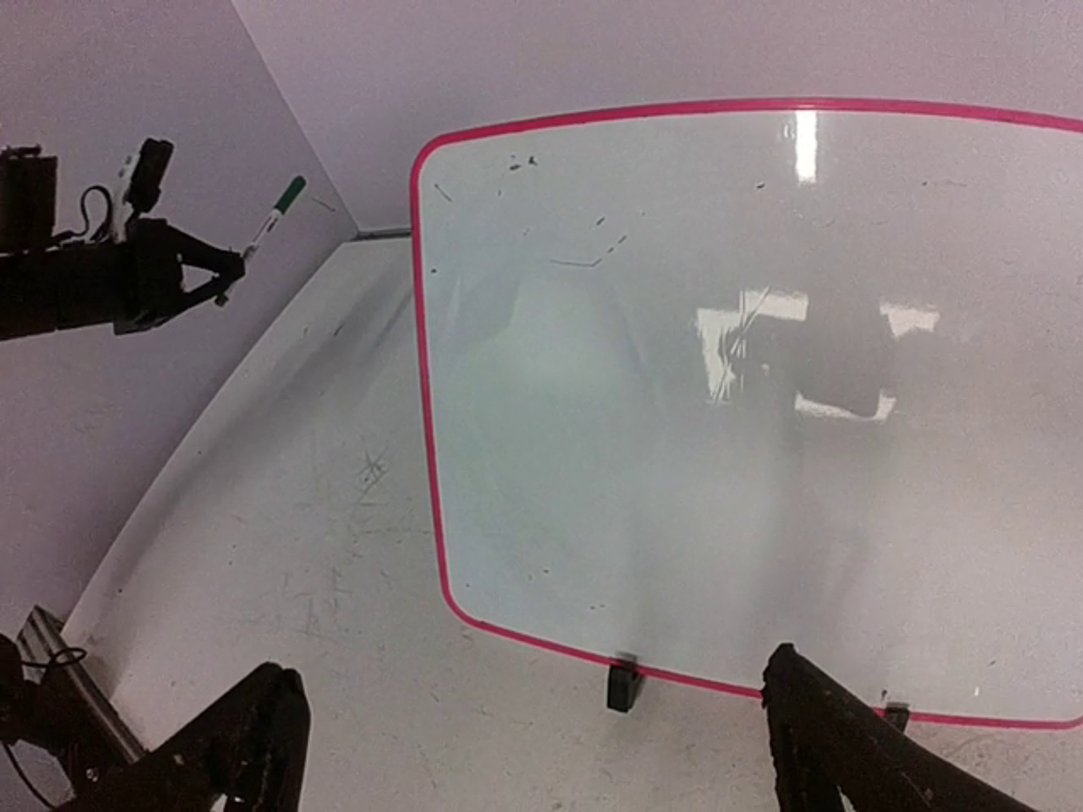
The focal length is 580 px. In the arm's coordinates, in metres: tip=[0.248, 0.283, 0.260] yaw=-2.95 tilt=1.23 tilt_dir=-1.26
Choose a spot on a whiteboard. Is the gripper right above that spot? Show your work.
Whiteboard: pixel (713, 423)
Where the gripper would land: (681, 795)
Offset right in the picture ~ 0.049 m
Offset up in the picture ~ 0.144 m
Picture right, in the arm's axes = (cos(yaw), sin(yaw)) = (cos(-2.95), sin(-2.95)) = (-0.982, -0.190)
Picture up, in the arm's axes = (-sin(yaw), cos(yaw)) = (0.190, -0.982)
Move = offset right * picture right + offset up * picture up = 0.049 * (-0.982, -0.190) + 0.144 * (0.190, -0.982) = (-0.021, -0.151) m
Target = tip + move = (0.248, 0.283) + (-0.021, -0.151) = (0.227, 0.132) m
Length of the move = sqrt((-0.021)**2 + (-0.151)**2) = 0.152 m
Lined up (within 0.02 m)? 0.152 >= 0.02, so no
